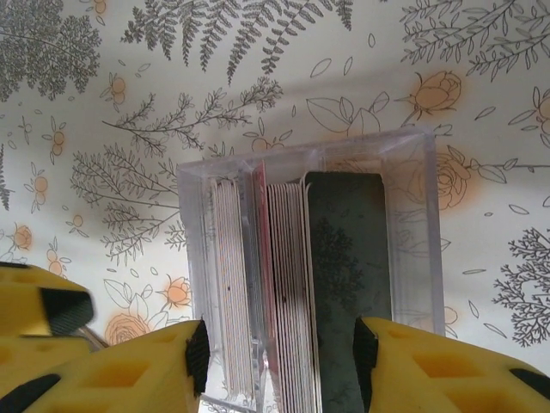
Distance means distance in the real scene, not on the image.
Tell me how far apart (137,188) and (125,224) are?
0.082 ft

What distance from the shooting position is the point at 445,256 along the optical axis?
15.2 cm

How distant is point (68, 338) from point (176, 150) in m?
0.11

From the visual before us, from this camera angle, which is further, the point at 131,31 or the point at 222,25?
the point at 131,31

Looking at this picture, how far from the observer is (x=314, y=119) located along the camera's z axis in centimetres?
16.9

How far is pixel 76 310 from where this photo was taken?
0.15 m

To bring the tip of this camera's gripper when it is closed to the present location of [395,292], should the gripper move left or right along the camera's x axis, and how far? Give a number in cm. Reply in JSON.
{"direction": "right", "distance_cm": 5.5}

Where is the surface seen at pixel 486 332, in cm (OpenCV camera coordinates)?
(9.3, 5.6, 14.7)

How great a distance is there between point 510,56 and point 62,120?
0.26 m

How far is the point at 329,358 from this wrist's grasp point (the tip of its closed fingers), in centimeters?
2.4

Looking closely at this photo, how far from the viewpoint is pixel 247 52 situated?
0.18m

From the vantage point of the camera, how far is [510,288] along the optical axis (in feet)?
0.47

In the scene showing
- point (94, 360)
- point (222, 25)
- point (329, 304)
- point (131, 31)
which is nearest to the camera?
point (94, 360)

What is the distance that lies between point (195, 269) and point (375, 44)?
0.501ft

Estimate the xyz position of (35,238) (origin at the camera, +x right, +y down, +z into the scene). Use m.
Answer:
(-0.177, 0.024, 0.242)

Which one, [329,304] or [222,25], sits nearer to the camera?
[329,304]

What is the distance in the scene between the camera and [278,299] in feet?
0.36

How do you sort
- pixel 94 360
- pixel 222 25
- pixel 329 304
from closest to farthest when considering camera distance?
pixel 94 360, pixel 329 304, pixel 222 25

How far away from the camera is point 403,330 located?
0.08m

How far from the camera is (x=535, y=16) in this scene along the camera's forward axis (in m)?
0.14

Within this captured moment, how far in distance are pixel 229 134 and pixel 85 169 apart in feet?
0.36

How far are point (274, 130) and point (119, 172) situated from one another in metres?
0.11

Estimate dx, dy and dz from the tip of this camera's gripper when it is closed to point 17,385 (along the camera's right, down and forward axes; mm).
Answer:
(-76, 16, 3)

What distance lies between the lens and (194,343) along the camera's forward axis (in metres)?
0.08

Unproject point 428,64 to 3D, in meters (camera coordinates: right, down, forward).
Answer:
(0.068, -0.064, 0.150)

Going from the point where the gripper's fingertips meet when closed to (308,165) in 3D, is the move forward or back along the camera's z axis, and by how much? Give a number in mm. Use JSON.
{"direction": "forward", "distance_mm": 75}

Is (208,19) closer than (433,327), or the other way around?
(433,327)
